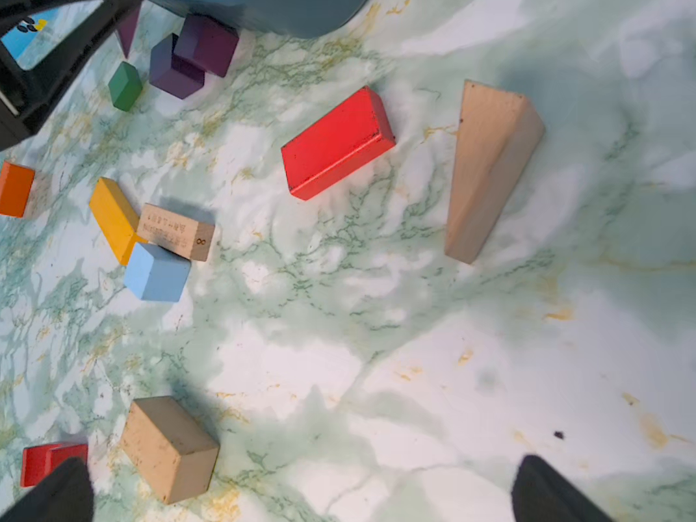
Which way should I slide the picture under the crop box to centre the purple brick at (177, 77), right or left? right
If you stood in front of the camera facing into its lens, which hand would be on the side of the purple cube at (207, 44): left or right? right
